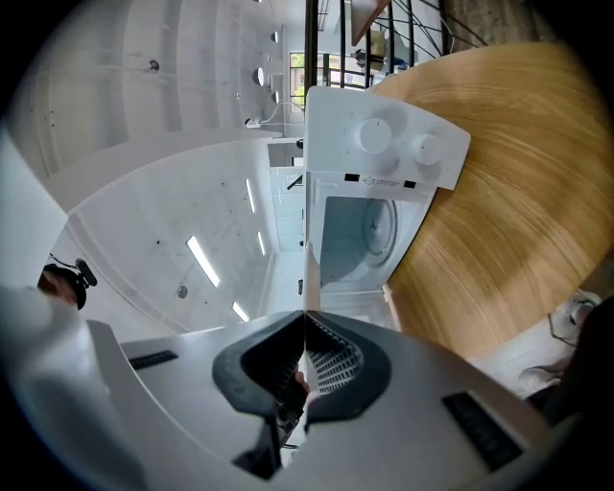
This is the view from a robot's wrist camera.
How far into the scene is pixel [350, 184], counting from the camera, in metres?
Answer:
0.208
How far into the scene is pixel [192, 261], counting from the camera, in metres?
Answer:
2.702
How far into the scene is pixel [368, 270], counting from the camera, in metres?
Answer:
0.438
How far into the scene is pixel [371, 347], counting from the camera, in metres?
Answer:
0.057
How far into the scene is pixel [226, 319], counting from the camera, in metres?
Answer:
3.938
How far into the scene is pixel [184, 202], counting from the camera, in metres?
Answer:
2.369
